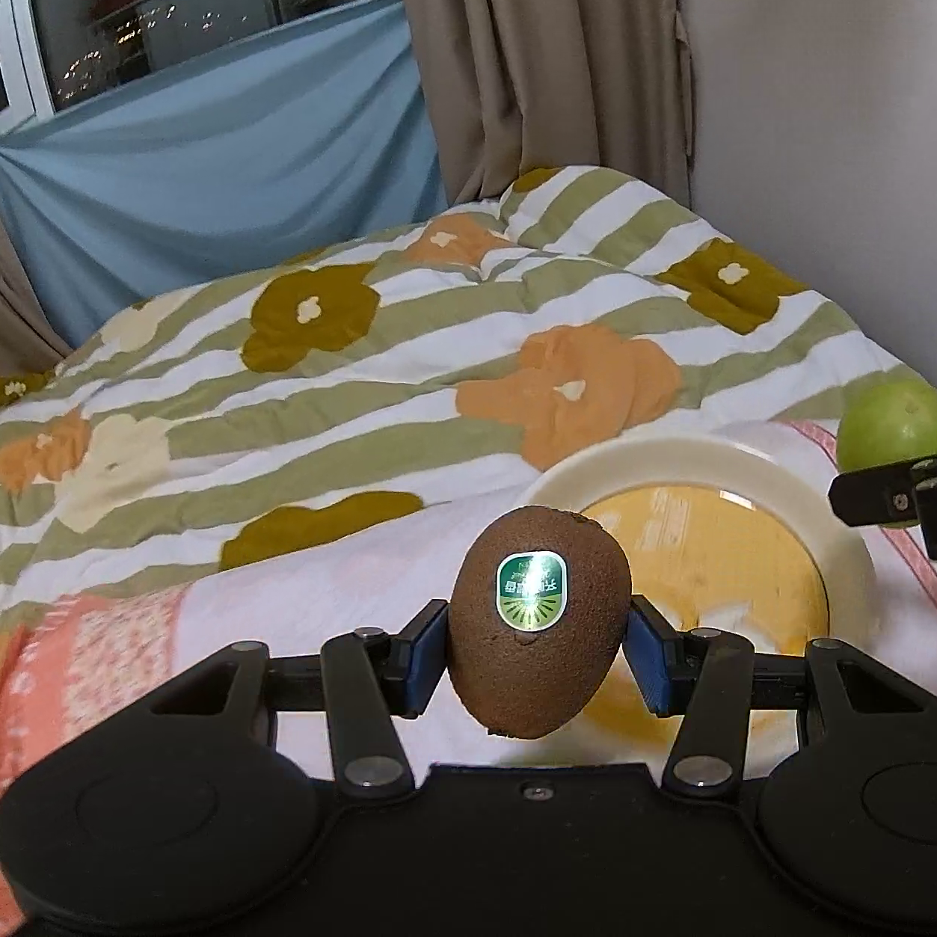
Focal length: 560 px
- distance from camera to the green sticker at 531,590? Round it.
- 13cm
